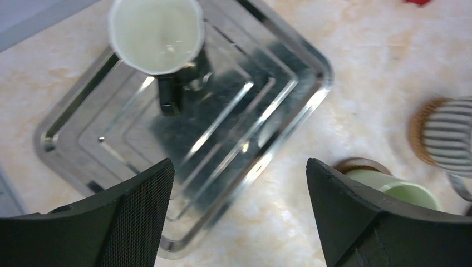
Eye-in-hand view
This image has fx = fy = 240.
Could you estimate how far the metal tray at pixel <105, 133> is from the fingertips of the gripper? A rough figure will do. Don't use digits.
two hundred fifty-one millimetres
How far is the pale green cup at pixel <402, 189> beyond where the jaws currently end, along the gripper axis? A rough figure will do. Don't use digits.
forty-four millimetres
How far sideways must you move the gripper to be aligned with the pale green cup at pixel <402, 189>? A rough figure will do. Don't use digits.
one hundred eighty-two millimetres right
